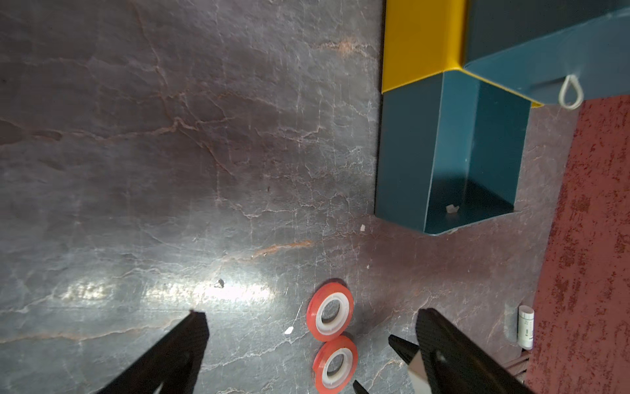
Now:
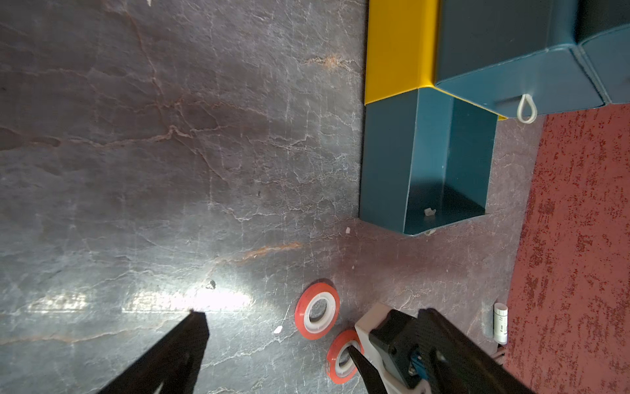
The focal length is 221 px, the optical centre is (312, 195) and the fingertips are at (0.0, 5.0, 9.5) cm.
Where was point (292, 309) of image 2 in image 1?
[303, 309]
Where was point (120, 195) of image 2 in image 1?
[125, 191]
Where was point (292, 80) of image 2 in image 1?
[303, 67]
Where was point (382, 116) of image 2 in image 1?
[401, 104]
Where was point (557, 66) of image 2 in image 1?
[619, 37]
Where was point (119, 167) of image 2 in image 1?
[123, 161]
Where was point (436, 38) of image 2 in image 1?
[465, 13]
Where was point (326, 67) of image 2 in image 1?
[341, 53]
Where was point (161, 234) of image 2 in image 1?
[167, 231]
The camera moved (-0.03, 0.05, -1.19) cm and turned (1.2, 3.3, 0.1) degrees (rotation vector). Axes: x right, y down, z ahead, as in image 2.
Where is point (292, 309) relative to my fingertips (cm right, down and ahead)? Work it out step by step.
Same point in image 1: (303, 309)
Lens distortion: small
Corrected for the turn = (303, 309) rotated by (-1.2, -3.3, -0.1) degrees = (290, 315)
Disparity in y = 315 - 309 = 6 px, too small to triangulate
Estimated depth: about 21.5 cm
Right of the camera: about -2.0 cm
Down from the camera: about 10.4 cm
Offset = (right, down, depth) - fingertips = (-2.0, 10.4, 21.5) - (0.0, 5.0, 9.5) = (-2.0, 5.4, 12.0) cm
Between the fingers? no
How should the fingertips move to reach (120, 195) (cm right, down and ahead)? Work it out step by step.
Same point in image 1: (125, 191)
Lens distortion: small
Corrected for the turn = (125, 191) rotated by (-1.2, -3.3, -0.1) degrees = (102, 196)
Disparity in x = 102 - 120 = -18 px
Pixels from centre = 102 - 312 = -210 px
Depth = (focal length * move right - pixels from centre * move ahead) / disparity = (221 * (-0.03) - (-210) * (-1.19)) / (-18) = (-6.63 - 249.9) / (-18) = -256.53 / (-18) = 14.3 cm
Right of the camera = (x - centre x) * depth / focal length = (120 - 312) * 14.3 / 221 = -12.4 cm
Down from the camera = (y - centre y) * depth / focal length = (195 - 195) * 14.3 / 221 = 0.0 cm
Offset = (right, down, depth) - fingertips = (-12.4, 0.0, 14.3) - (0.0, 5.0, 9.5) = (-12.4, -5.0, 4.8) cm
Between the fingers? no
